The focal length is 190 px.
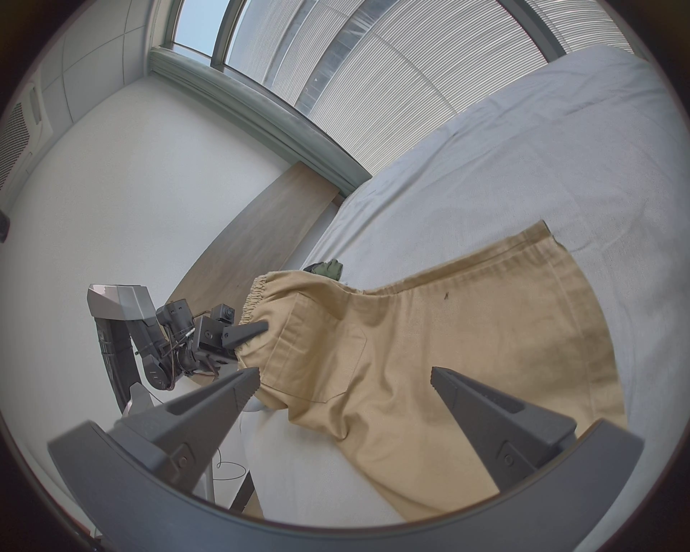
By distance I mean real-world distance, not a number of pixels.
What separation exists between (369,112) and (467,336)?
126.3cm

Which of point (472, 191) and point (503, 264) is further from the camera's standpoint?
point (472, 191)

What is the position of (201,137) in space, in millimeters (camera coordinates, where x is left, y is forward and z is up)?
(1017, 912, 981)

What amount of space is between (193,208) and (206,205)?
0.079 m

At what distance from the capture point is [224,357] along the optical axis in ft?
0.699

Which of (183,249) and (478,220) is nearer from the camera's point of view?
(478,220)

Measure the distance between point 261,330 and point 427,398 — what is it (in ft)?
0.649

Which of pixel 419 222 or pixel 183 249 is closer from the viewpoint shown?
pixel 419 222

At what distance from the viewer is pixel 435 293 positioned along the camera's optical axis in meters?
0.223

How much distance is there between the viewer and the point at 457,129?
489 millimetres

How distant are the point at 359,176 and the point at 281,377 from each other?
131.1 centimetres

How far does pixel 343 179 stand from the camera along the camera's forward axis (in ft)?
4.120

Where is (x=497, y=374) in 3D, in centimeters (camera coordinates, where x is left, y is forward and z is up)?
(-12.5, 11.5, -8.0)

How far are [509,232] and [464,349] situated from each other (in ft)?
0.481

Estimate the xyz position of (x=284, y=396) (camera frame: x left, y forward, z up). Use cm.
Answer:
(6.8, 18.0, -13.3)

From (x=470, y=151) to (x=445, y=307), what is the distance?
1.337 ft

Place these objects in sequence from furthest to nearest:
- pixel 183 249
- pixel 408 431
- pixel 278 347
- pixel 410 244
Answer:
pixel 183 249 → pixel 410 244 → pixel 278 347 → pixel 408 431

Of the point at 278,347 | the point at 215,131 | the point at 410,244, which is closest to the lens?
the point at 278,347

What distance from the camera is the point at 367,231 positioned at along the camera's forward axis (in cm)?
56.5

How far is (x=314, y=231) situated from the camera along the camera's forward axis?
120.6 centimetres

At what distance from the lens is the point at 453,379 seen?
0.071 meters

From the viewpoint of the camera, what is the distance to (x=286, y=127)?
99.9 cm

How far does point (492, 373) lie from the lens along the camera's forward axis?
11.8 cm
